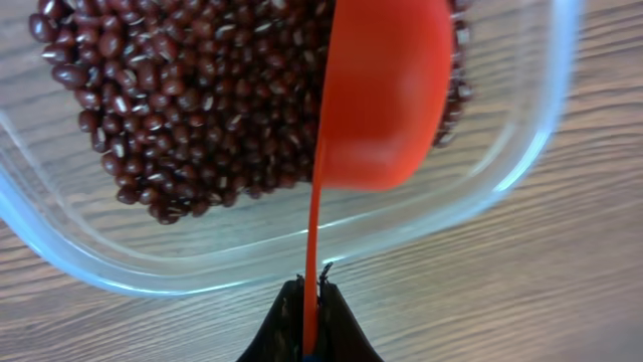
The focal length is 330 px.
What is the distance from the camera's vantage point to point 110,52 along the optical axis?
10.1cm

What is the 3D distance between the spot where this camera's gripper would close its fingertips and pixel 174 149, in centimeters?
7.3

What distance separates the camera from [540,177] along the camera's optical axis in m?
0.202

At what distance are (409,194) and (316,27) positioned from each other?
11.2 cm

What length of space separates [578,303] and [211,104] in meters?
0.317

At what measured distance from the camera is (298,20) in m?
0.113

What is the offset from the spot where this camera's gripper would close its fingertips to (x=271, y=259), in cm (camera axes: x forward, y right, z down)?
(9.9, -2.8, 1.3)

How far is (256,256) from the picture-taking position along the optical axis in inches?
7.54

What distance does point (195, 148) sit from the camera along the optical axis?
11.9cm

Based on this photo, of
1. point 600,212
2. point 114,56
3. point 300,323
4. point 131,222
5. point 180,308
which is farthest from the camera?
point 600,212

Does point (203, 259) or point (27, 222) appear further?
point (203, 259)

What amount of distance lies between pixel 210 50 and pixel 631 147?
0.831 feet

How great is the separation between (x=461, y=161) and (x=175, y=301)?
188 mm

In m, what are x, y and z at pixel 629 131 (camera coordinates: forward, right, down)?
(0.198, 0.191, -0.030)

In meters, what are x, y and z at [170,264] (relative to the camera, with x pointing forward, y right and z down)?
(0.184, -0.084, 0.048)

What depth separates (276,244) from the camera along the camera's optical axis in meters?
0.190

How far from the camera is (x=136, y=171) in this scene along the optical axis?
11.5 centimetres

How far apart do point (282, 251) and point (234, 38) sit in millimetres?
123

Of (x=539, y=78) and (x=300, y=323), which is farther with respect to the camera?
(x=539, y=78)

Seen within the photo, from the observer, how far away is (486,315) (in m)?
0.251

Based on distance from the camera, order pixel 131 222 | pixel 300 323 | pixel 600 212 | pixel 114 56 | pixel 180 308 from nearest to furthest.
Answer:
pixel 300 323 < pixel 114 56 < pixel 131 222 < pixel 180 308 < pixel 600 212

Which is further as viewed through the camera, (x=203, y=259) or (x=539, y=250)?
(x=539, y=250)

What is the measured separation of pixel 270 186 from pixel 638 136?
0.758ft

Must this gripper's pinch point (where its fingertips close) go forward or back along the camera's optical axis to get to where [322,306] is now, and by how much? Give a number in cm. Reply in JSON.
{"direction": "back", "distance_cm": 1.8}

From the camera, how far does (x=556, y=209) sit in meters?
0.216

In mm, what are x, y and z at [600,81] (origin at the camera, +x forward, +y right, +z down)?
(180, 157, -54)

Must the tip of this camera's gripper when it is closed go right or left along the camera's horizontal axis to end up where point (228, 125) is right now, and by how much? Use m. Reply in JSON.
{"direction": "left", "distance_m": 0.033}
